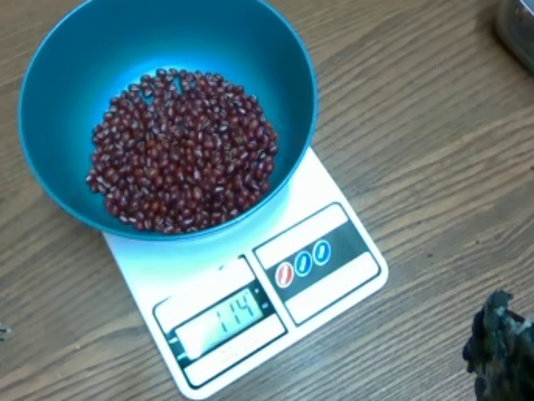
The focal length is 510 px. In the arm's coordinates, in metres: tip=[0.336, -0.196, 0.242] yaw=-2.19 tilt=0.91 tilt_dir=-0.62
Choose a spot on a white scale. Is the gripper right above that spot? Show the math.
White scale: pixel (323, 261)
Going straight down, the gripper lands at: (234, 374)
Gap right in the image ≈ 0.057 m
Gap up in the image ≈ 0.068 m
Image right, in the arm's axes = (cos(yaw), sin(yaw)) = (cos(-2.19), sin(-2.19)) = (-0.580, -0.814)
Image up, in the arm's axes = (-sin(yaw), cos(yaw)) = (0.814, -0.580)
Move = gap right · image right + gap up · image up = 0.057 · (-0.580, -0.814) + 0.068 · (0.814, -0.580) = (0.022, -0.086) m
Goal = tip + move = (0.336, -0.196) + (0.022, -0.086) = (0.358, -0.282) m
Length of the move = √(0.022² + (-0.086)²) = 0.089 m
Lined up (within 0.02 m)? 0.089 ≥ 0.02, so no
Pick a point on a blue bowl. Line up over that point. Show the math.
Blue bowl: pixel (168, 104)
Going straight down, the gripper lands at: (234, 374)
Gap right in the image ≈ -0.047 m
Gap up in the image ≈ 0.167 m
Image right, in the arm's axes = (cos(yaw), sin(yaw)) = (cos(-2.19), sin(-2.19)) = (-0.580, -0.814)
Image up, in the arm's axes = (-sin(yaw), cos(yaw)) = (0.814, -0.580)
Move = gap right · image right + gap up · image up = -0.047 · (-0.580, -0.814) + 0.167 · (0.814, -0.580) = (0.163, -0.059) m
Goal = tip + move = (0.336, -0.196) + (0.163, -0.059) = (0.499, -0.255) m
Length of the move = √(0.163² + (-0.059)²) = 0.173 m
Already lined up (within 0.02 m)? 0.173 ≥ 0.02, so no
